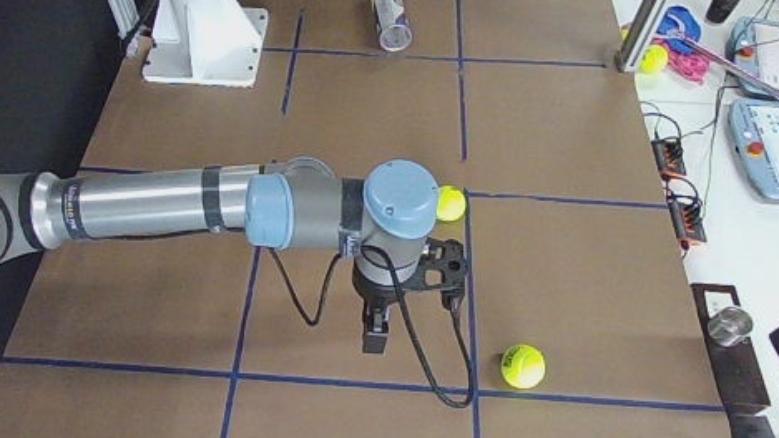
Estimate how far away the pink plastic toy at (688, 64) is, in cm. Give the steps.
Real size: about 10.3 cm
Edge pixels: (669, 55), (706, 73)
Size in the image = sqrt((706 - 669)^2 + (73 - 55)^2) = 41 px
Focal length: about 610 px
Distance from the camera = focal length * real size / size in the image = 610 * 10.3 / 41 = 153.2 cm
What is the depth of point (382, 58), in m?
1.462
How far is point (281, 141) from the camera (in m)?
1.316
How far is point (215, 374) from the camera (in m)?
1.021
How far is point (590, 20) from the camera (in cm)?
155.2
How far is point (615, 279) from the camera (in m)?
1.125
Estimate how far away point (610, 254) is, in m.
1.154
